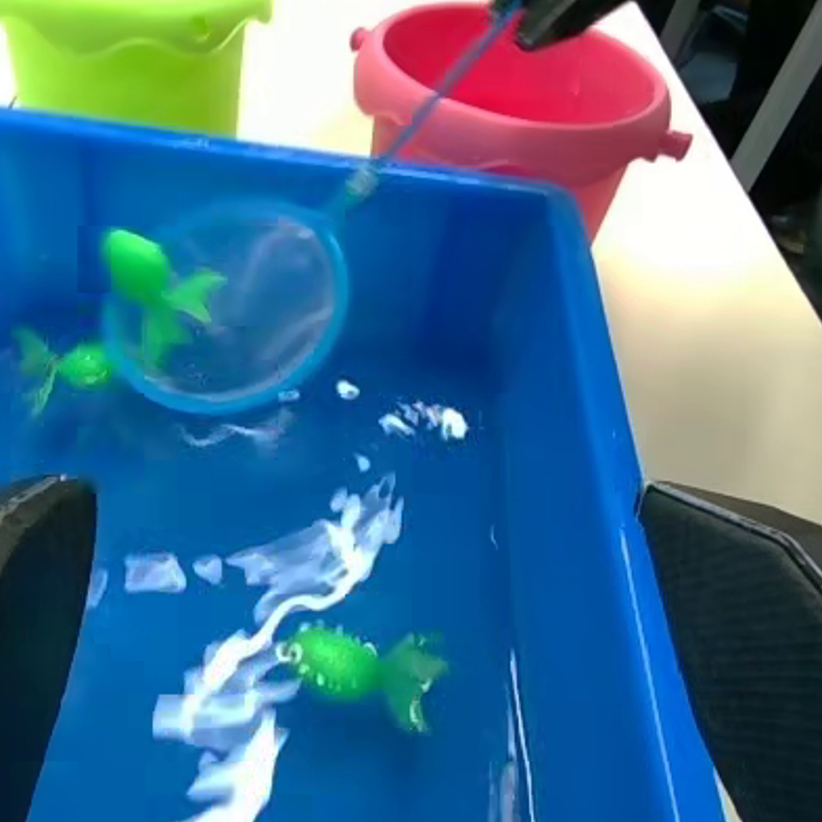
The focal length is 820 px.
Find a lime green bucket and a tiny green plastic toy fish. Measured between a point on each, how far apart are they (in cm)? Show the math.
Lime green bucket: pixel (132, 40), depth ≈ 27.3 cm
Tiny green plastic toy fish: pixel (341, 668), depth ≈ 18.0 cm
Gap in the image plane ≈ 20.0 cm
Depth gap = 27.3 - 18.0 = 9.3 cm
Straight-line distance = √(gap in the image plane² + depth gap²) = √(20.0² + 9.3²) = 22.1 cm
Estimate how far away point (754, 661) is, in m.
0.075
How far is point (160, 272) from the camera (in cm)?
23.2
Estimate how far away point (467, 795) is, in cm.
17.3
